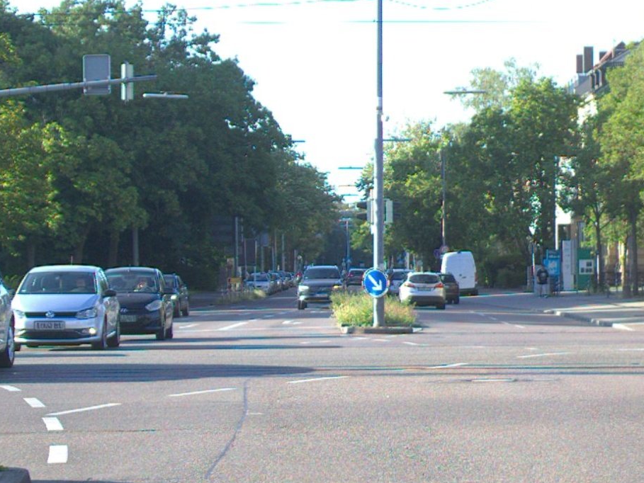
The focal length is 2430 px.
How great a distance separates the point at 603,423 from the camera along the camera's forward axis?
19010 mm

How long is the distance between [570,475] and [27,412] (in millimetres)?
7784

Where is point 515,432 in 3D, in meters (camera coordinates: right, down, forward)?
(1.47, 1.44, 18.39)

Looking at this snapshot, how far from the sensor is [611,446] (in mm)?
17071

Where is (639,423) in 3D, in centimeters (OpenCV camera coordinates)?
(248, 141, 1885)

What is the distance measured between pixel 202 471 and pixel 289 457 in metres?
1.05

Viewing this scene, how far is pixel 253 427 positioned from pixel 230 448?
6.34 ft

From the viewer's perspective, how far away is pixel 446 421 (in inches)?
772

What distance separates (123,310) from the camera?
41028 mm

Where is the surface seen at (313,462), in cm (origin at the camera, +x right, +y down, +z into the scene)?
(-5, 146, 1617)

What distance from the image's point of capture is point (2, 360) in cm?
2873

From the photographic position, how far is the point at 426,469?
51.1ft

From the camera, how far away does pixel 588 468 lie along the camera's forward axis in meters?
15.5

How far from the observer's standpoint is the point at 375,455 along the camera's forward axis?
16.7 metres

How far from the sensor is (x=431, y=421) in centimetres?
1963
